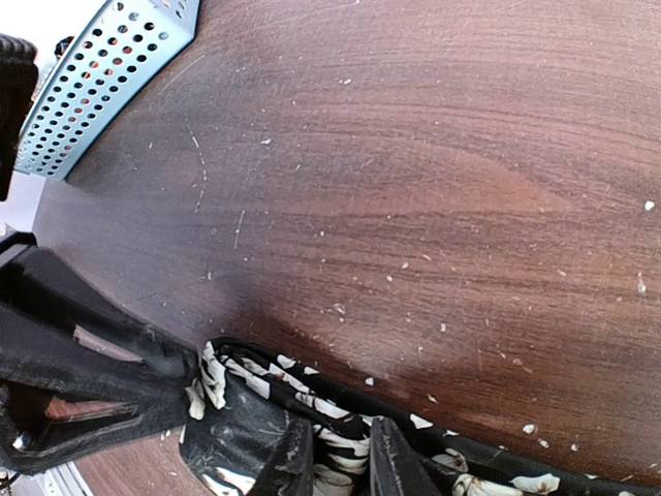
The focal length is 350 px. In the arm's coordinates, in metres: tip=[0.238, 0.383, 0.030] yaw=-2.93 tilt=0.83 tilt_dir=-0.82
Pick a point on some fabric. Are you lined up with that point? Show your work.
Fabric: at (253, 392)
Where the gripper would land, going straight down: (340, 434)
Error right in the picture ≈ -0.025 m
Error up in the picture ≈ 0.012 m
Picture right, in the arm's axes = (cos(yaw), sin(yaw)) = (cos(-2.93), sin(-2.93)) = (-0.978, -0.210)
Picture up, in the arm's axes = (-sin(yaw), cos(yaw)) = (0.210, -0.978)
Move = error right · picture right + error up · picture up = -0.025 · (-0.978, -0.210) + 0.012 · (0.210, -0.978) = (0.027, -0.006) m
Goal = tip + move = (0.238, 0.383) + (0.027, -0.006) = (0.265, 0.377) m
Distance to move = √(0.027² + (-0.006)²) = 0.028 m
Lined up (within 0.02 m)? 0.028 ≥ 0.02, so no
